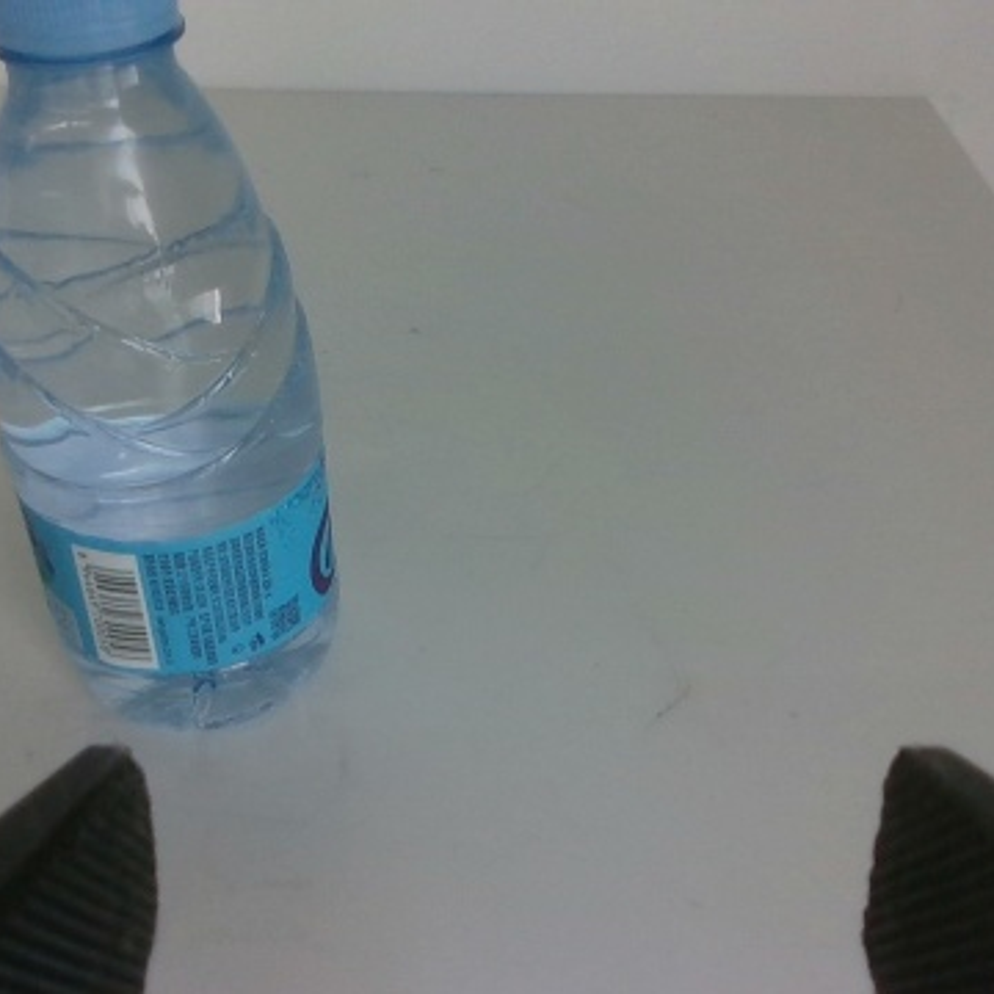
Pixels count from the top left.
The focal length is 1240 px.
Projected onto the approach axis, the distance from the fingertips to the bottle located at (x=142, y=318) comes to 0.118 metres.
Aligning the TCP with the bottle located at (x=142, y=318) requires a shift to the left.
